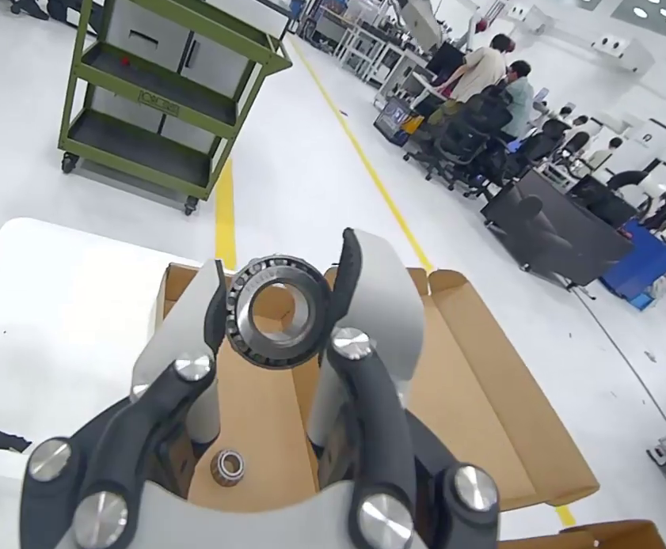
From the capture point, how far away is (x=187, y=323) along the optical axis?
3.75 inches

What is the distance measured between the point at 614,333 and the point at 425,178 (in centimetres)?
209.1

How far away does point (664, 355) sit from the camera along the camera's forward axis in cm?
382.8

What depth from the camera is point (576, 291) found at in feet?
12.524

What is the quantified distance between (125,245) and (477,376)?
0.543 m

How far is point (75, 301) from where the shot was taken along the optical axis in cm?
43.8

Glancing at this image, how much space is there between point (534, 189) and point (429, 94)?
4.589 feet

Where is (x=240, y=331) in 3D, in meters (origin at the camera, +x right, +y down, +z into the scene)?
(-0.030, 0.018, 0.119)

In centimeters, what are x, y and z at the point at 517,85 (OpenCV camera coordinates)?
(155.9, -160.5, 338.1)

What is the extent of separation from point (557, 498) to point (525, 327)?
8.053 feet

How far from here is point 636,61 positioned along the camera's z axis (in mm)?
5330

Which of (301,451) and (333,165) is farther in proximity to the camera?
(333,165)

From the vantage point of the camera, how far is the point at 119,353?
426 millimetres

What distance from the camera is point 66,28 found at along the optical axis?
2170mm

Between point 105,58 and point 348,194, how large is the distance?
166.9cm

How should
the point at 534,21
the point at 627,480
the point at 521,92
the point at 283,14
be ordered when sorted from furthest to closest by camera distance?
the point at 534,21, the point at 521,92, the point at 627,480, the point at 283,14

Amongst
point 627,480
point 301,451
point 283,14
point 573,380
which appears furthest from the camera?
point 573,380

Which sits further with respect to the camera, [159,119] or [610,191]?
[610,191]

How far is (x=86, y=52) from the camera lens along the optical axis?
119.1cm

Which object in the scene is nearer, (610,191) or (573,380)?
(573,380)

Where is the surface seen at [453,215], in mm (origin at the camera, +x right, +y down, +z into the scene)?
(1019, -513, 3460)

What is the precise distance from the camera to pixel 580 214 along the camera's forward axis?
296.8 centimetres

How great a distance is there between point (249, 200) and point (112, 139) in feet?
2.317
